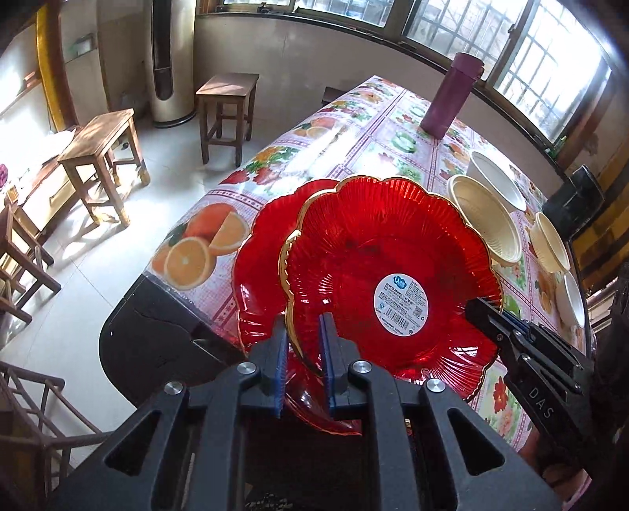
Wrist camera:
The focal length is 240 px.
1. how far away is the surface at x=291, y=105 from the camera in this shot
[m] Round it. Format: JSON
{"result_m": 1.41}
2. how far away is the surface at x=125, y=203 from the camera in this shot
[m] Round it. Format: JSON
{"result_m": 1.04}
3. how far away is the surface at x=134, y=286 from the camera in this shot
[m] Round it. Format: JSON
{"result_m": 0.16}
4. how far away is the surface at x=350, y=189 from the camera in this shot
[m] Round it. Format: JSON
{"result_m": 0.15}
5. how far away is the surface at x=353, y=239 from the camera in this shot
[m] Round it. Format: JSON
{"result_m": 0.16}
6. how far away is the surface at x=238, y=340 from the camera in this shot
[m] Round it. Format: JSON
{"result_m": 0.16}
